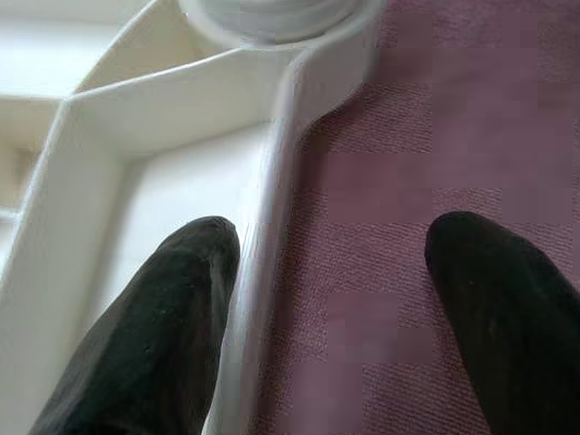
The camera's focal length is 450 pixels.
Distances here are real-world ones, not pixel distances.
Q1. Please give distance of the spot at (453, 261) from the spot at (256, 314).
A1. 47 millimeters.

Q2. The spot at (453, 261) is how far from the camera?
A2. 86 millimeters.

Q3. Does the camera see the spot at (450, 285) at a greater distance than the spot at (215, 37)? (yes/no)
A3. No.

